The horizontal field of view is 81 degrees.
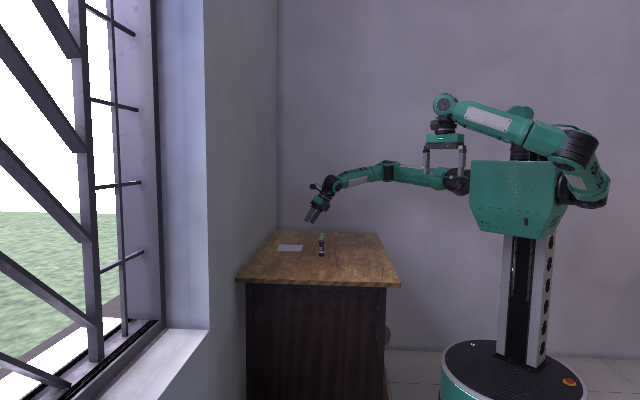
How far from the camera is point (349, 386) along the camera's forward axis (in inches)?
56.73

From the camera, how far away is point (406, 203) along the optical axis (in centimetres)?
223.1

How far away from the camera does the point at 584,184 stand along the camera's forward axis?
115.5 centimetres

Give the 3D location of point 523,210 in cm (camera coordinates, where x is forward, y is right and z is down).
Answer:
(143.6, 78.1, 4.0)

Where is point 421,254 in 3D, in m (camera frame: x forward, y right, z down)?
(2.261, 0.613, 0.329)

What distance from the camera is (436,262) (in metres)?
2.261

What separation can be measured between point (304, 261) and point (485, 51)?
157.3 cm

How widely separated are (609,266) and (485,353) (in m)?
1.064

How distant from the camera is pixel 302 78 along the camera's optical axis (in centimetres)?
218.1

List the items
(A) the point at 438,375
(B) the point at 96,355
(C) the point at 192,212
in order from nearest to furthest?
(B) the point at 96,355
(C) the point at 192,212
(A) the point at 438,375

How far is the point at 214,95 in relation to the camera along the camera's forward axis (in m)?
1.124

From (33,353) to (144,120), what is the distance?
209.7cm

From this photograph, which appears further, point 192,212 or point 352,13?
point 352,13

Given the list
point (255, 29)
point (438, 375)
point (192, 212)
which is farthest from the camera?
point (438, 375)

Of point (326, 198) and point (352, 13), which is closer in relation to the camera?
point (326, 198)

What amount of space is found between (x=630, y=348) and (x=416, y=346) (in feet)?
4.184

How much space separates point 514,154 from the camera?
1.503 meters

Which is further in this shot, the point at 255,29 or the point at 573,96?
the point at 573,96

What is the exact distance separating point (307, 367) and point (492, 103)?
173.0 centimetres

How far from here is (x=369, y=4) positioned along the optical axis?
211.5 cm

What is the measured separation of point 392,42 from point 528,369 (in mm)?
1788

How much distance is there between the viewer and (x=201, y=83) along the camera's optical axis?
1.041 meters

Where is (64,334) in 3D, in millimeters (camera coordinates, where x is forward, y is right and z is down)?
(2507, -1712, 901)
